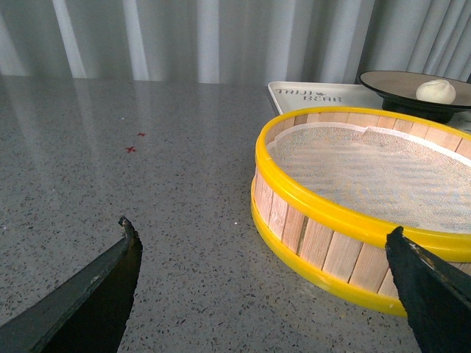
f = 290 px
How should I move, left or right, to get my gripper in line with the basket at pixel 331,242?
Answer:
right
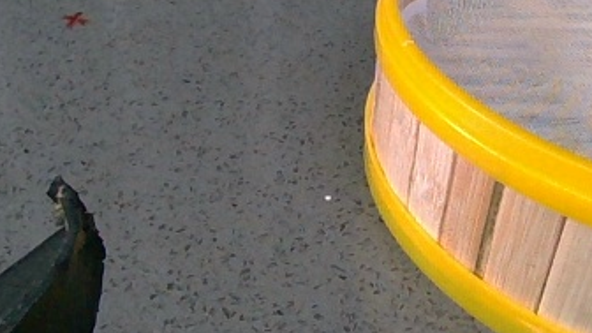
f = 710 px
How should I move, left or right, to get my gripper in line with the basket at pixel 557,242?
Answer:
right
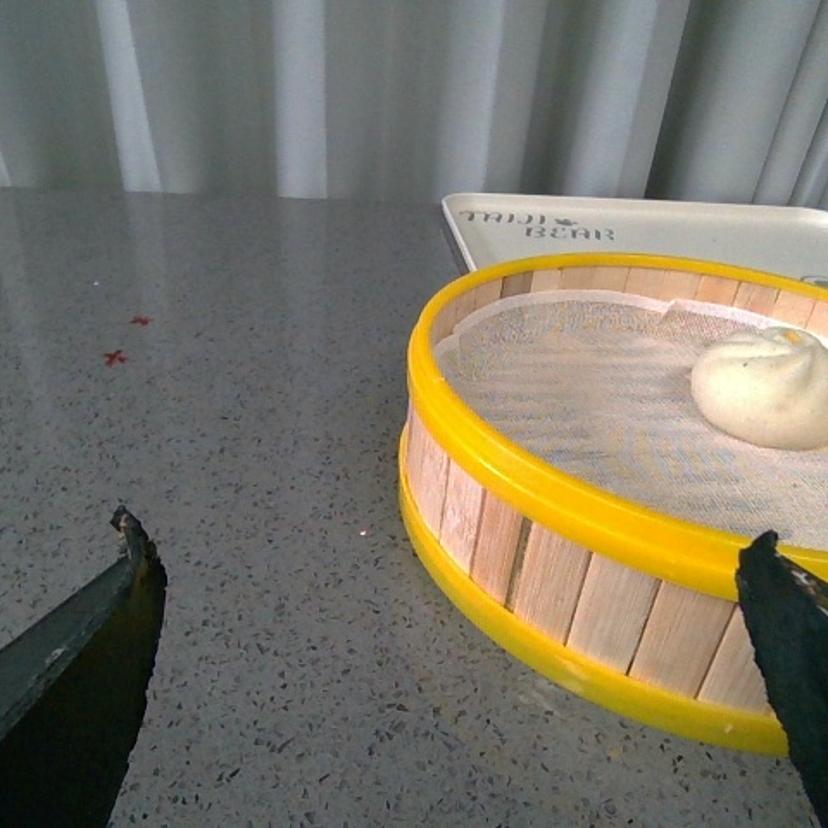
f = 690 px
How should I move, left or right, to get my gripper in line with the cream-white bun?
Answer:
right
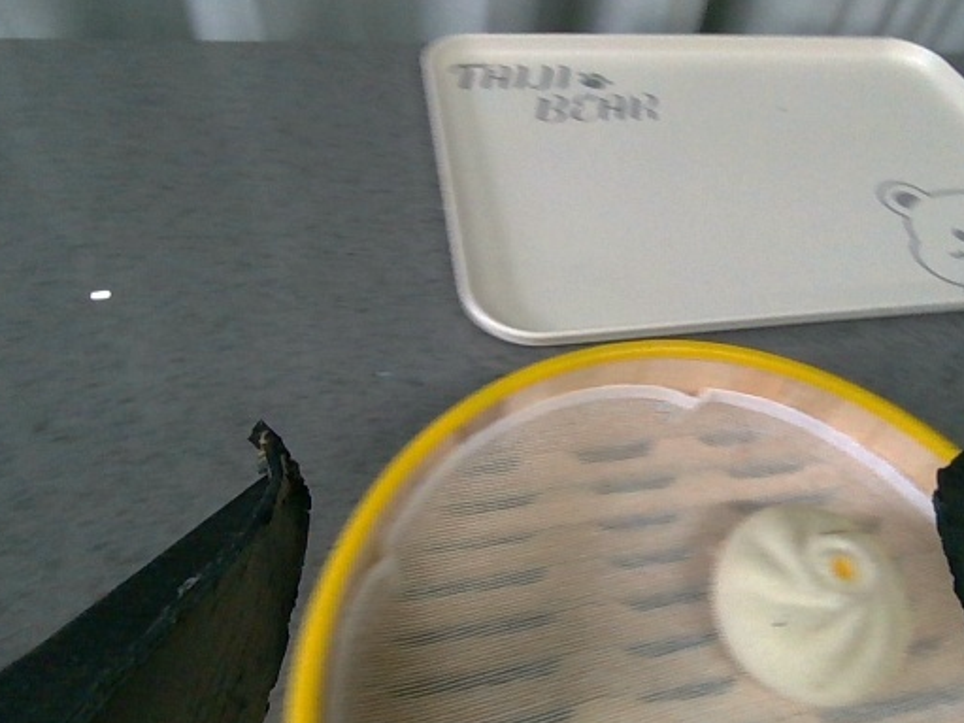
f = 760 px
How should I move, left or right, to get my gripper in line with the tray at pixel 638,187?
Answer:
right
